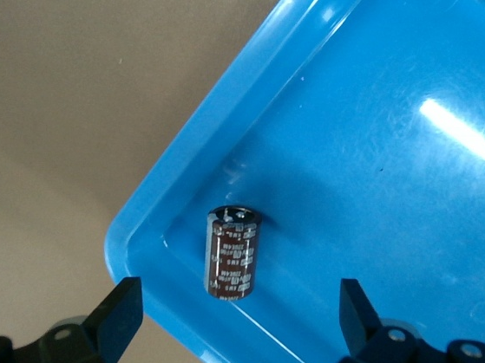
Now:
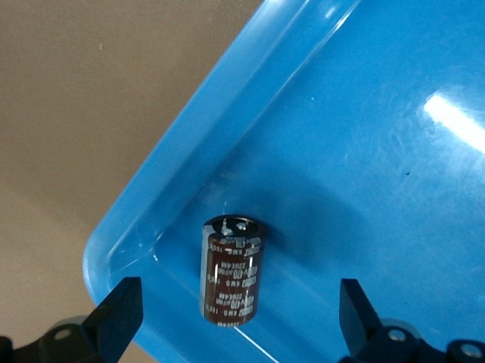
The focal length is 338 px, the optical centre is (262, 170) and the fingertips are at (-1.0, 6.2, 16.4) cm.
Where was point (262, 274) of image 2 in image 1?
[258, 254]
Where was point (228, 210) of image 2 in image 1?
[229, 201]
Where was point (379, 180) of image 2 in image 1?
[358, 175]
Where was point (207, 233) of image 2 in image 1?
[211, 220]
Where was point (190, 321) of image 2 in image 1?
[195, 296]
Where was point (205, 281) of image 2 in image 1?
[209, 260]
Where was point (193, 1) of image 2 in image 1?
[199, 24]
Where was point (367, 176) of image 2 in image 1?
[348, 171]
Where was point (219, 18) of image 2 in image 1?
[222, 38]
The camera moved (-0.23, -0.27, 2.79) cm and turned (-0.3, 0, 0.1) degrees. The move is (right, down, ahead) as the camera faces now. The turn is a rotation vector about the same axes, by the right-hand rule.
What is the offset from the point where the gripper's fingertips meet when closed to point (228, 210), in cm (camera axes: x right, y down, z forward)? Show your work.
In image 1: (229, 201)
Lens distortion: small, but there's too little parallax to triangulate reliably
Estimated depth: about 17.2 cm
Right of the camera = (x - centre x) * depth / focal length = (228 - 262) * 17.2 / 338 = -1.7 cm
Down from the camera = (y - centre y) * depth / focal length = (210 - 170) * 17.2 / 338 = 2.0 cm
Offset = (right, down, depth) - fingertips = (-1.7, 2.0, 17.2) - (-1.0, 6.2, 16.4) = (-0.7, -4.2, 0.8) cm
Between the fingers? no
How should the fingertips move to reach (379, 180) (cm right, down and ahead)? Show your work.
In image 1: (358, 175)
Lens distortion: small
Without the rotation = (358, 175) rotated by (0.3, 0, -0.1) degrees = (358, 173)
Parallax in x = 358 - 379 = -21 px
Pixels from centre = 358 - 262 = 96 px
Depth = (focal length * move right - pixels from centre * move ahead) / parallax = (338 * (-0.23) - 96 * 2.79) / (-21) = (-77.74 - 267.84) / (-21) = -345.58 / (-21) = 16.5 cm
Right of the camera = (x - centre x) * depth / focal length = (379 - 262) * 16.5 / 338 = 5.7 cm
Down from the camera = (y - centre y) * depth / focal length = (180 - 170) * 16.5 / 338 = 0.5 cm
Offset = (right, down, depth) - fingertips = (5.7, 0.5, 16.5) - (-1.0, 6.2, 16.4) = (6.7, -5.7, 0.1) cm
Between the fingers? no
